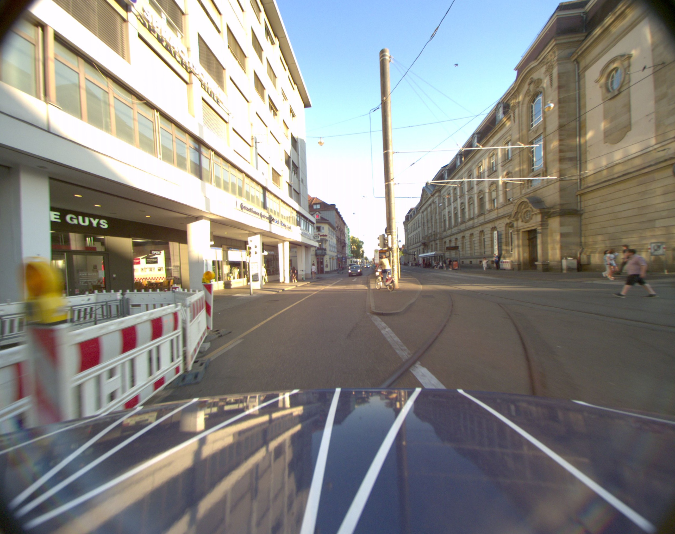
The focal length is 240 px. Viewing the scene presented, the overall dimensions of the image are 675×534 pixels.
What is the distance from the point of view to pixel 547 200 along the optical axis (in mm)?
20464

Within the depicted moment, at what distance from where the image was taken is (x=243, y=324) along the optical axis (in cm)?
720

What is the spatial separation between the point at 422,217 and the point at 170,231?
2521 inches

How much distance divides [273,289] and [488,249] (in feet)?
96.1

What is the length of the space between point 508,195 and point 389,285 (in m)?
24.8

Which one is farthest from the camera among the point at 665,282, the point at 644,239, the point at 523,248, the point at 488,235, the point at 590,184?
the point at 488,235

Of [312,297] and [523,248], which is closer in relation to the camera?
[312,297]

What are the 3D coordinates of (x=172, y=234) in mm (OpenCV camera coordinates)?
(-9836, -2070, 14009)

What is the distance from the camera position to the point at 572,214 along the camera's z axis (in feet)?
62.1

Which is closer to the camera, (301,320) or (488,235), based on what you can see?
(301,320)

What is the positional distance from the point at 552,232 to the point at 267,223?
2314cm

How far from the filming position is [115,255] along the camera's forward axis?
1086 cm

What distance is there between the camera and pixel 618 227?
16155 millimetres

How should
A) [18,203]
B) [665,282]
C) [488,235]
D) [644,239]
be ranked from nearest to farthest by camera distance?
[18,203] < [665,282] < [644,239] < [488,235]

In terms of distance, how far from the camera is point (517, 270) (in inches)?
839

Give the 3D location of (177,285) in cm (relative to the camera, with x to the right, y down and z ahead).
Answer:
(-1029, 104, 1514)

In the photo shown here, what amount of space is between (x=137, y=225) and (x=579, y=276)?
24.5 metres

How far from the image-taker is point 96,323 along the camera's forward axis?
6.54m

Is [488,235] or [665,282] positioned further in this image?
[488,235]

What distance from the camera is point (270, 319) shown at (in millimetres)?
7799

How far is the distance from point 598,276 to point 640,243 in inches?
194

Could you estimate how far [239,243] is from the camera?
21.3 meters

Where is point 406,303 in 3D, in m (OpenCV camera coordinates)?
(2.55, 1.28, 8.89)
